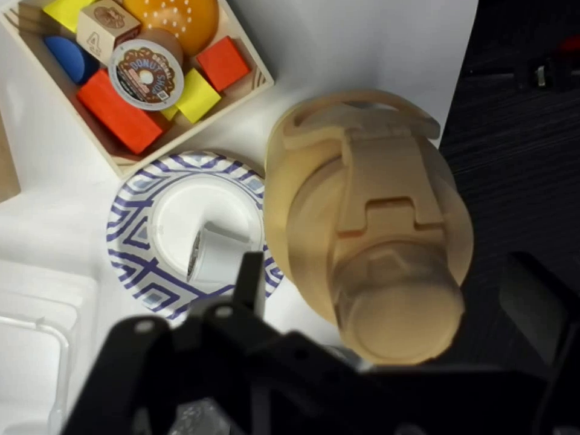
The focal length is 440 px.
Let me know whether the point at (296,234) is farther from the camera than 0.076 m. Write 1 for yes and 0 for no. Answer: 1
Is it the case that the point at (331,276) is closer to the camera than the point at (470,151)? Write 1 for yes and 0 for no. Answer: 1
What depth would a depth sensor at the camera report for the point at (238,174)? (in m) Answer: ~0.354 m.
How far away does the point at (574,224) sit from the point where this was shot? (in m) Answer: ~1.310 m.
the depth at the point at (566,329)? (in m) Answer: ~0.115 m.
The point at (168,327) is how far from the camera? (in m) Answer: ~0.109 m.
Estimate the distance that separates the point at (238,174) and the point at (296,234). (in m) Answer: ~0.197 m.
